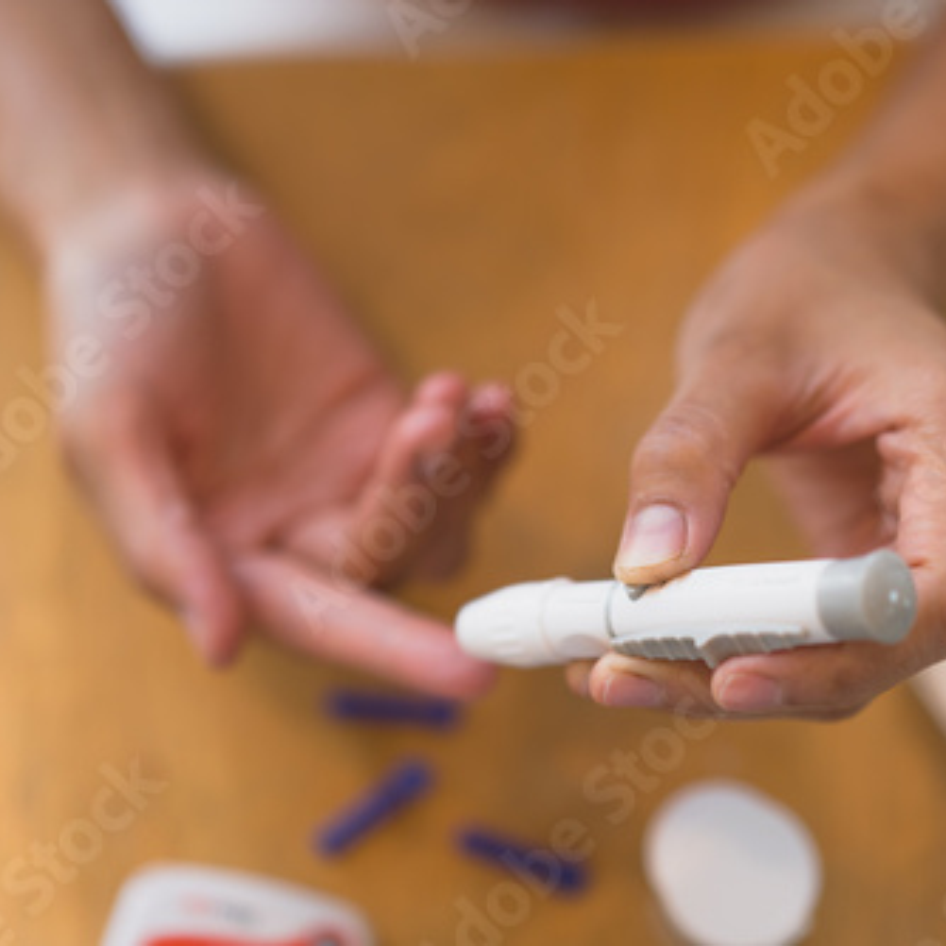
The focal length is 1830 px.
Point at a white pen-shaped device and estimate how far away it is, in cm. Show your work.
Location: (698, 613)
Edge pixels: (460, 630), (913, 596)
Apparent size = sqrt((913 - 460)^2 + (630 - 596)^2) = 454 px
Actual size: about 9.8 cm
Distance from the camera = focal length * actual size / apparent size = 1830 * 9.8 / 454 = 39.5 cm
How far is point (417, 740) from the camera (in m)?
0.533
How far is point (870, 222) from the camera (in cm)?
52.5
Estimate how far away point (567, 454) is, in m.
0.562
